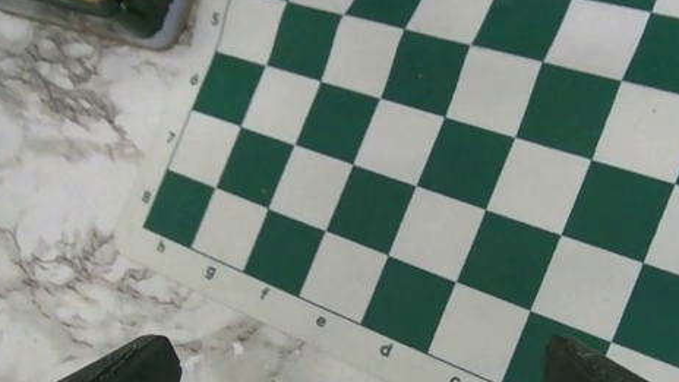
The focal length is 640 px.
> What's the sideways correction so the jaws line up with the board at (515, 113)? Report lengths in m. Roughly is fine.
Approximately 0.07m to the right.
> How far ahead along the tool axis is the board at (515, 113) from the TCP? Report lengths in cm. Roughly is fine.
Approximately 17cm.
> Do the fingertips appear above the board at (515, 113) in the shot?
No.
